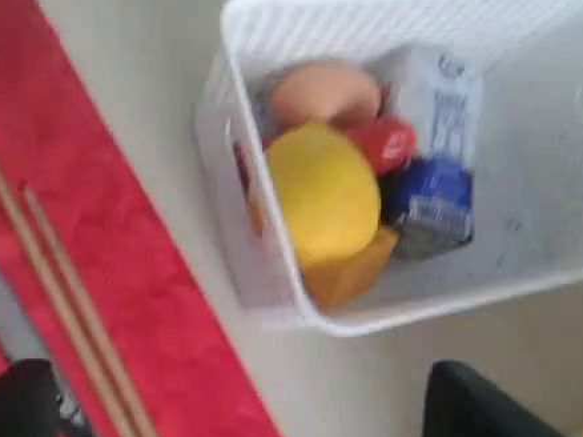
Is the robot's tool lined up with the lemon located at (321, 192), allowing 1 centimeter of error? Return a boolean.
Answer:
false
Check the distance from my fingertips to the chopsticks located at (75, 319). Measure in centimetres. Just the number.
Answer:
18.2
How far should the end effector advance along its axis to be level with the lemon located at (321, 192)? Measure in centimetres. Just the number.
Answer:
14.5
